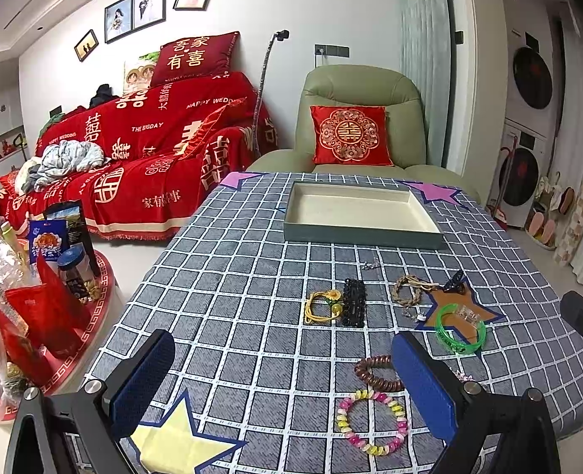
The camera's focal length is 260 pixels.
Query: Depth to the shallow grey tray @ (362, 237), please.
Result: Roughly 1.4 feet.
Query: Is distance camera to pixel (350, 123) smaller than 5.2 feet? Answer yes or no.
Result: yes
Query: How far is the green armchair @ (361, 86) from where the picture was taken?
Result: It's roughly 4.3 feet from the lens.
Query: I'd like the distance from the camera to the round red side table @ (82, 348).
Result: 1.4 feet.
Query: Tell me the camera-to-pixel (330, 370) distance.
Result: Looks like 0.8 feet.
